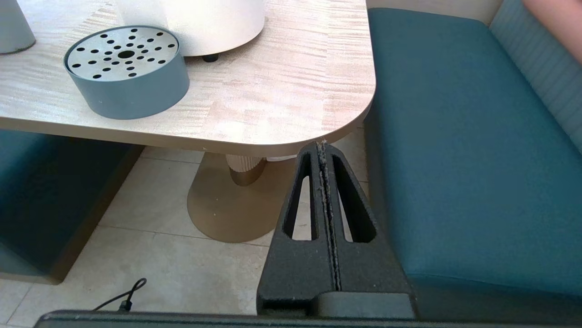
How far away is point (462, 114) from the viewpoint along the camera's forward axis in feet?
2.598

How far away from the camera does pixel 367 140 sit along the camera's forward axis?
99.1 cm

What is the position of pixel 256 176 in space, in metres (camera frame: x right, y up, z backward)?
(-0.136, -0.045, -1.174)

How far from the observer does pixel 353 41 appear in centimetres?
43.2

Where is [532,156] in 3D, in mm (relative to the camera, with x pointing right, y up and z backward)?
(585, 22, -698)

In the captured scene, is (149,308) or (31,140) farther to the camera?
(149,308)

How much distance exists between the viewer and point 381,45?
40.49 inches

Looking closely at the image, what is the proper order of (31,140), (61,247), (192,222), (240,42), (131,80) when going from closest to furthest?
(131,80), (240,42), (31,140), (61,247), (192,222)

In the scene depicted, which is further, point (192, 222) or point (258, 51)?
point (192, 222)

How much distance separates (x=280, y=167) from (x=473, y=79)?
747 millimetres

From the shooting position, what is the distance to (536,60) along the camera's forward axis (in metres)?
0.949

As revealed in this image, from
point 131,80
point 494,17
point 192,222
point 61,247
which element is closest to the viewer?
point 131,80

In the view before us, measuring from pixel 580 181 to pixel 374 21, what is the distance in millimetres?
843

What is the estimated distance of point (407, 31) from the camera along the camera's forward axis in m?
1.091

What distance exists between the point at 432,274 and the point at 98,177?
100.5 centimetres

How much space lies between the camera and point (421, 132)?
2.444ft

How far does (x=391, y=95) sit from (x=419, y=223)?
16.53 inches

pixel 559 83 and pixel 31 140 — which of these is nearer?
pixel 31 140

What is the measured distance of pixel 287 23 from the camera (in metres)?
0.482

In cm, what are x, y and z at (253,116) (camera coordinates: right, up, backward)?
(-4.1, 5.5, -33.0)

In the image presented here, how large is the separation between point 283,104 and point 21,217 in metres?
0.762

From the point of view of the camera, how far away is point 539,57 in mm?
938

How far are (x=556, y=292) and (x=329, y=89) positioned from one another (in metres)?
0.561
